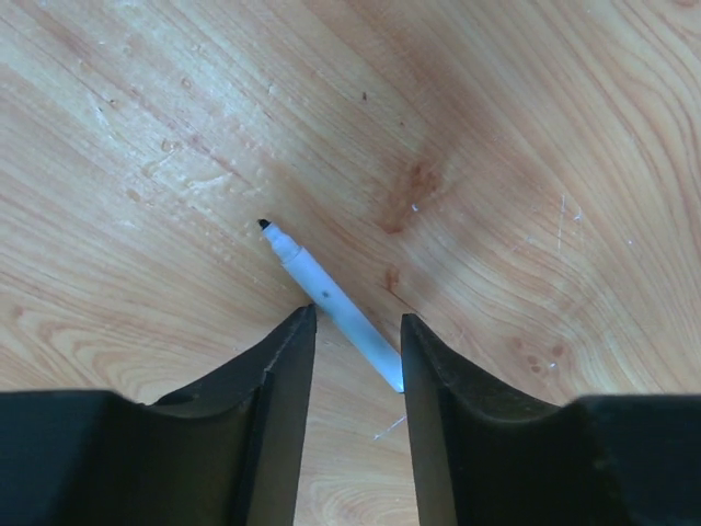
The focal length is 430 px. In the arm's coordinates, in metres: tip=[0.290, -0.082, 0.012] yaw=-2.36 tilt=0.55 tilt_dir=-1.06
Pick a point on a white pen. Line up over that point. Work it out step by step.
White pen: at (300, 263)
Spot straight below the gripper: (354, 318)
Offset right in the picture ~ -0.018 m
Offset up in the picture ~ 0.021 m
Picture right, in the arm's axes = (cos(yaw), sin(yaw)) = (cos(-2.36), sin(-2.36)) = (-0.710, -0.704)
Picture up, in the arm's axes = (-sin(yaw), cos(yaw)) = (0.704, -0.710)
Move = offset right * picture right + offset up * picture up = -0.018 * (-0.710, -0.704) + 0.021 * (0.704, -0.710) = (0.028, -0.002) m
Goal = tip + move = (0.290, -0.082) + (0.028, -0.002) = (0.318, -0.084) m
Length of the move = sqrt(0.028**2 + (-0.002)**2) = 0.028 m
Lined up before moving (within 0.02 m)? 0.028 >= 0.02, so no
